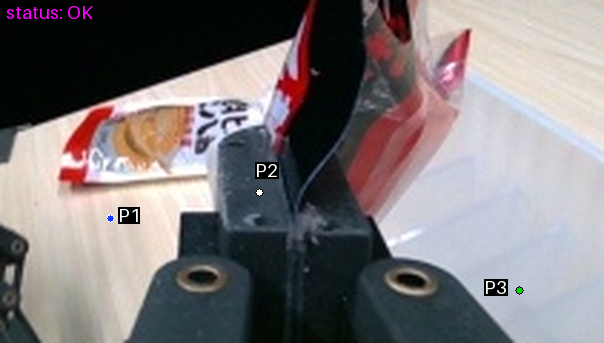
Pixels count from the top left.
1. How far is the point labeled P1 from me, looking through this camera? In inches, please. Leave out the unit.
14.9
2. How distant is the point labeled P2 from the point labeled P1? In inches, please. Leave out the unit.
12.4
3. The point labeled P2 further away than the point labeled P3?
Nope.
